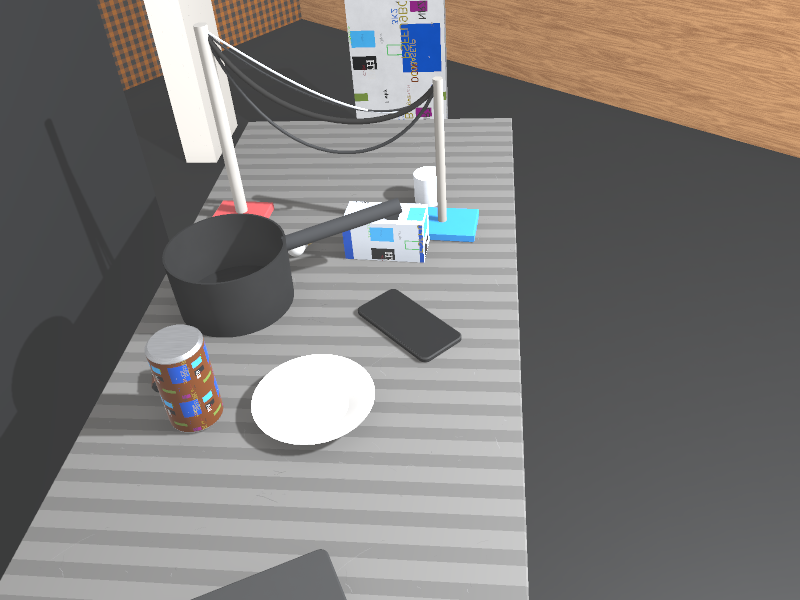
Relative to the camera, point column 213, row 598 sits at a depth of 0.748m.
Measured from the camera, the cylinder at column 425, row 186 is 1.267m away.
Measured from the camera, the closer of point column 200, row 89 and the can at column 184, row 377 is the can at column 184, row 377.
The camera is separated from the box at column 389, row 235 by 1.149m.
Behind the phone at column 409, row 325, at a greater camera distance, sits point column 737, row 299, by 1.246m.
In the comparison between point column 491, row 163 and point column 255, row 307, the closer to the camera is point column 255, row 307.
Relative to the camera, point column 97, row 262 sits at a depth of 1.486m.
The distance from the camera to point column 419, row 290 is 1.119m.
